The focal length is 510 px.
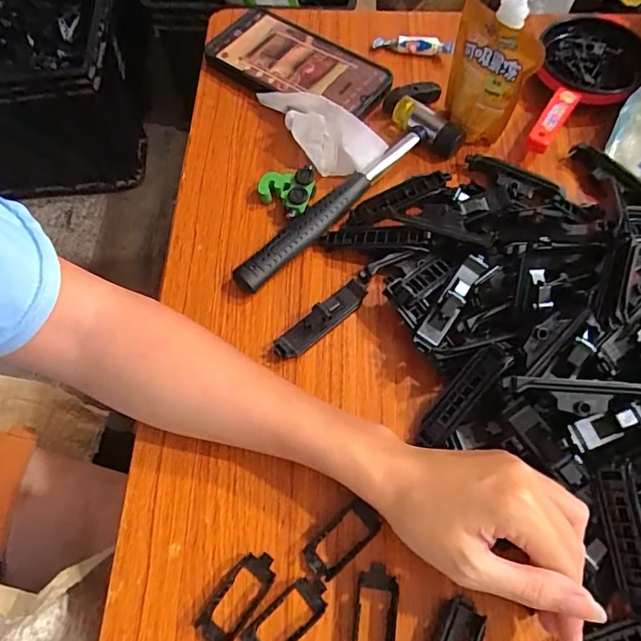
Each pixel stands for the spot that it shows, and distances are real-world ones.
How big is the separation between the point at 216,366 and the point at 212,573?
11.7 cm

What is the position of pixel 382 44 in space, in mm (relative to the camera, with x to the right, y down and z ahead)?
(59, -263, 484)

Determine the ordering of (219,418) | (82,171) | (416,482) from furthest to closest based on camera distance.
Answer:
(82,171) → (219,418) → (416,482)

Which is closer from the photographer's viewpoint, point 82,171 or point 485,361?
point 485,361

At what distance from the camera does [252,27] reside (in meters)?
0.471

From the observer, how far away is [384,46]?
48.3cm

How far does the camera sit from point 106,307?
0.294 meters

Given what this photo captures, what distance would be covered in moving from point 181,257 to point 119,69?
0.994 meters

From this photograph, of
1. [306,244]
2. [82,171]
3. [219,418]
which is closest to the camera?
[219,418]

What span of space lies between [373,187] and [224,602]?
1.013 ft

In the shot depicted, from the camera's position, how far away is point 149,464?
31.6 centimetres

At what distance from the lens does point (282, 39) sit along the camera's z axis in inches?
18.52

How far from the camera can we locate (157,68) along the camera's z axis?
120.5 cm

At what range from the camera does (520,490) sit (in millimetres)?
240

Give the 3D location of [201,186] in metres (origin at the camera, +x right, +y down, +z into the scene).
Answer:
(-0.096, -0.108, 0.411)

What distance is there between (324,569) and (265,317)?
0.166 meters

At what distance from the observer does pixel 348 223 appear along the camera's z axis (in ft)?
1.290

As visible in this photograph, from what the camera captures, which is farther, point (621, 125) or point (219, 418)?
point (621, 125)

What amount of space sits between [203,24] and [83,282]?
88.5 centimetres

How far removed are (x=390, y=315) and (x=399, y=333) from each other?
16 millimetres

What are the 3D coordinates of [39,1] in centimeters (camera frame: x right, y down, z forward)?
(-68.3, -77.5, 123.1)

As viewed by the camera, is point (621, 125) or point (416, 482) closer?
point (416, 482)

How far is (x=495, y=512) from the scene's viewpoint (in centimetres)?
23.9
